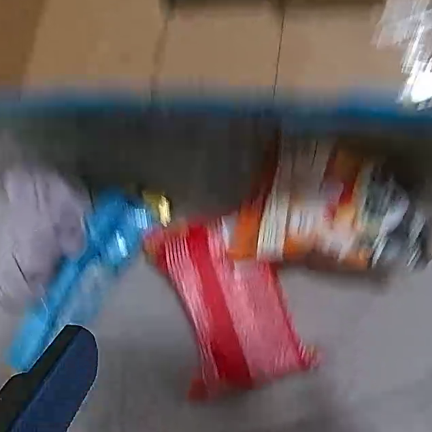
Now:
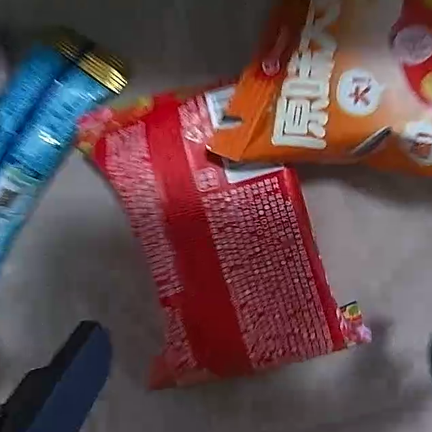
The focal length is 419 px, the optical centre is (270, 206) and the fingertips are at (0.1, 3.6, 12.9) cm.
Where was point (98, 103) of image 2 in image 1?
[154, 227]
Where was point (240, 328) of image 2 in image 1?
[244, 356]
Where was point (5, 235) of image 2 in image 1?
[93, 306]
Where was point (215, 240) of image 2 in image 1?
[228, 304]
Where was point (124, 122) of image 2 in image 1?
[172, 235]
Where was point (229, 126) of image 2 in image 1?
[233, 241]
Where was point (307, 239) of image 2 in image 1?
[281, 303]
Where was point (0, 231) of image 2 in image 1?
[90, 304]
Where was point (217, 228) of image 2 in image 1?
[229, 297]
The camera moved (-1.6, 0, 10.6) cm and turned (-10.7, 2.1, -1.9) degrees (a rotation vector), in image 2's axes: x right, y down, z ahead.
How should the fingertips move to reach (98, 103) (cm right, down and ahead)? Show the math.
Same point in image 1: (154, 227)
Lens distortion: too large to triangulate
Estimated depth ≈ 15.0 cm
Right of the camera ≈ -6.7 cm
Down from the camera ≈ -4.0 cm
Offset = (right, down, depth) - fingertips = (-6.7, -4.0, 15.0) - (0.1, 3.6, 12.9) = (-6.8, -7.6, 2.1) cm
If I closed now, would that point be between the fingertips? no
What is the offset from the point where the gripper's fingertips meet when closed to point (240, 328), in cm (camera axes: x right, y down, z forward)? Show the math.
Same point in image 1: (244, 356)
Lens distortion: too large to triangulate
Estimated depth ≈ 14.3 cm
Right of the camera ≈ -1.1 cm
Down from the camera ≈ 4.3 cm
Offset = (right, down, depth) - fingertips = (-1.1, 4.3, 14.3) - (0.1, 3.6, 12.9) = (-1.2, 0.7, 1.4) cm
If I closed now, would that point be between the fingertips? maybe
